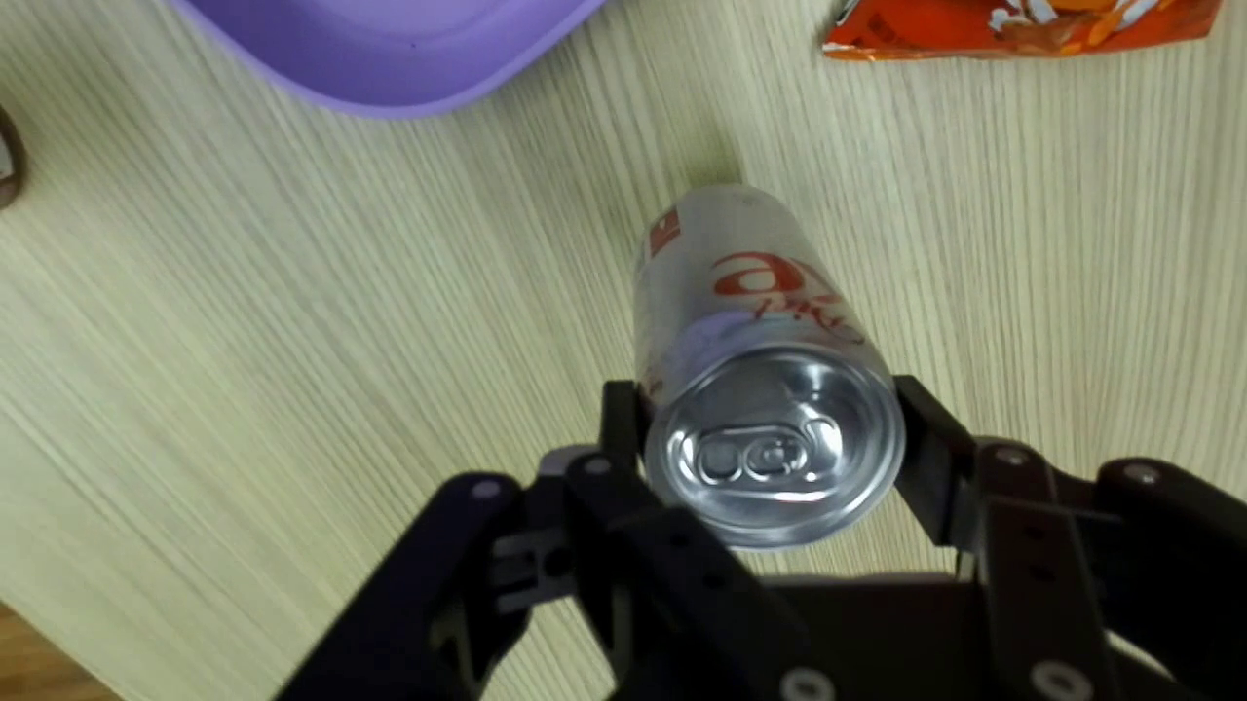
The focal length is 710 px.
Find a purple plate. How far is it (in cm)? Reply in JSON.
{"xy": [392, 59], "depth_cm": 23.2}
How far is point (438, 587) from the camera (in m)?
0.09
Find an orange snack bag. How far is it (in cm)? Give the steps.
Location: (885, 30)
Opposite edges: (832, 30), (1209, 30)
Size in pixels = 1209 - 832 = 377 px
True size: about 11.4 cm
Depth = focal length * true size / size in pixels = 710 * 11.4 / 377 = 21.5 cm
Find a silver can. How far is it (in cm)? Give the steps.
Location: (776, 429)
Opposite edges: (639, 376), (878, 355)
Size in pixels = sqrt((878 - 639)^2 + (376 - 355)^2) = 240 px
True size: about 5.2 cm
Depth = focal length * true size / size in pixels = 710 * 5.2 / 240 = 15.4 cm
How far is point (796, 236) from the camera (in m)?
0.20
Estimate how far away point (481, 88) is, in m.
0.21
